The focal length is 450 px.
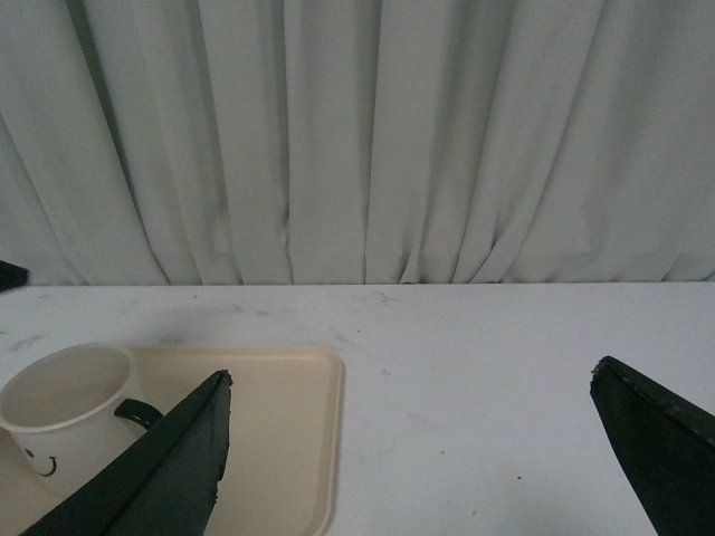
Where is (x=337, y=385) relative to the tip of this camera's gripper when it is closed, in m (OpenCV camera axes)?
(-0.028, 0.090, 0.344)

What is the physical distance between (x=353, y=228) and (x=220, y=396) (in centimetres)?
48.1

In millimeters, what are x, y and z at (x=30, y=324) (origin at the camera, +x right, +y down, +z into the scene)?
(-416, 65, 560)

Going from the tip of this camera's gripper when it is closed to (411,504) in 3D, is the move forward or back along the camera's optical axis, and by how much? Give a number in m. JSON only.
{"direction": "forward", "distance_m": 0.246}

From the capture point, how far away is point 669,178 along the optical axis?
1.710ft

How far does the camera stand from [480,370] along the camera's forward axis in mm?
479

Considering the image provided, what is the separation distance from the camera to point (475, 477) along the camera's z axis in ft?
1.203

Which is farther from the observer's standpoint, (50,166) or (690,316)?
(690,316)

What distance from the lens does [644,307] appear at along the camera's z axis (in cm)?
57.7

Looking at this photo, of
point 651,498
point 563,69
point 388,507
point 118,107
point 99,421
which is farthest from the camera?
point 118,107

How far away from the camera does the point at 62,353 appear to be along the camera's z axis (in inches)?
14.38

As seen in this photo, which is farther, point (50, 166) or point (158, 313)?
point (158, 313)

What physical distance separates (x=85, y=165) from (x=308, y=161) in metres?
0.255

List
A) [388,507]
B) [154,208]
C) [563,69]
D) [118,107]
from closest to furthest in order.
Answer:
[388,507] < [563,69] < [118,107] < [154,208]

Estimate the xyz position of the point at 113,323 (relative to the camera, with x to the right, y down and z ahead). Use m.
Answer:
(-0.309, 0.063, 0.559)

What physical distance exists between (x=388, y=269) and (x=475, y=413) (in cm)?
24.2

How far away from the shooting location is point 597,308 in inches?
22.69

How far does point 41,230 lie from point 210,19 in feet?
1.179

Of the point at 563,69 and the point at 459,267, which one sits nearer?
the point at 563,69

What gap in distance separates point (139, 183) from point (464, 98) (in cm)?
38.8

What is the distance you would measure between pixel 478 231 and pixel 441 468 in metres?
0.300

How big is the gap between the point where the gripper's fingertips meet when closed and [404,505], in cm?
29.3

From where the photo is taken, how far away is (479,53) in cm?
46.0

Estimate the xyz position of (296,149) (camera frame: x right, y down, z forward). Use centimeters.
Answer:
(-6.8, -13.8, 49.3)

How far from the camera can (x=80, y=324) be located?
0.558m

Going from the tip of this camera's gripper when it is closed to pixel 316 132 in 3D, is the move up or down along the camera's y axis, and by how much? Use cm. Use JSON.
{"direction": "up", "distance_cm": 17.8}

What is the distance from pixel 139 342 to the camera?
1.722 feet
